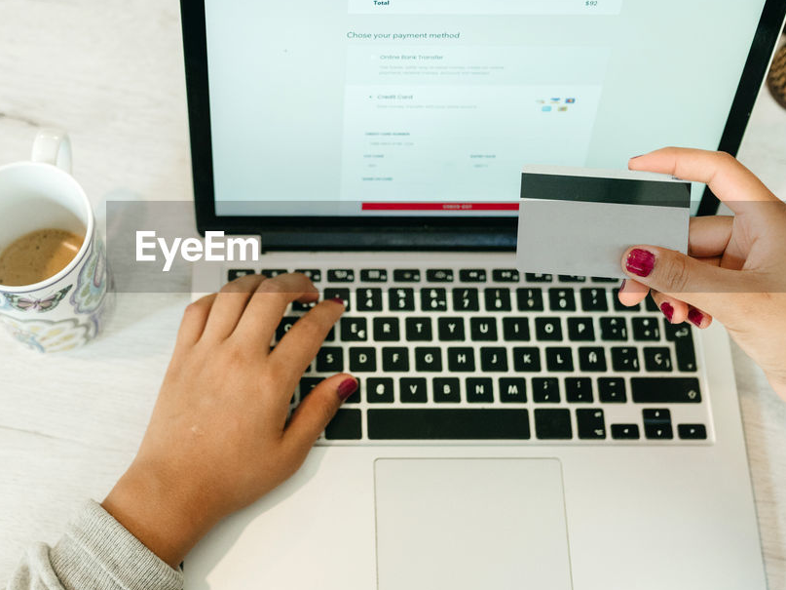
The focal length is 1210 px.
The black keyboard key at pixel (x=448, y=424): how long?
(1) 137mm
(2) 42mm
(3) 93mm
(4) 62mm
3
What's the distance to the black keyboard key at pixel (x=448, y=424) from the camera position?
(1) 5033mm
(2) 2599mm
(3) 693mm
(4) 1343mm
3
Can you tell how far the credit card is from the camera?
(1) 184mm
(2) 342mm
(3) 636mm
3
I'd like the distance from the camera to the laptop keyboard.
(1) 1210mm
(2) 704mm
2
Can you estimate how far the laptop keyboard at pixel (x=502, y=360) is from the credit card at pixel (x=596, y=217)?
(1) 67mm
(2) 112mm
2
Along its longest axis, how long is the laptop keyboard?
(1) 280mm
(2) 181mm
1
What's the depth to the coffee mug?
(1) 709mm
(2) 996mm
1
